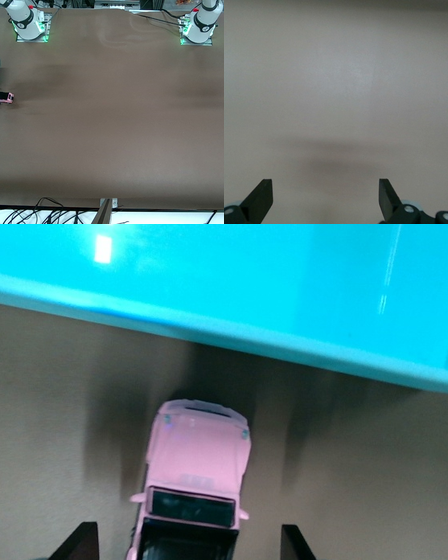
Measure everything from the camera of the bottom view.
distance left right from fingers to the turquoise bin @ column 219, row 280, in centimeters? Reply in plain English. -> Centering the tool tip on the turquoise bin @ column 219, row 280 calls for a sideways translation of 1.5 cm right.
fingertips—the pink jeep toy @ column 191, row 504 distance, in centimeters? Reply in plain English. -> Straight-line range from the fingertips to the pink jeep toy @ column 191, row 504: 2.9 cm.
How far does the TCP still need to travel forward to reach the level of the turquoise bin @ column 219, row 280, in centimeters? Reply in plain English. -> The approach-axis offset between the TCP and the turquoise bin @ column 219, row 280 is 2.9 cm.
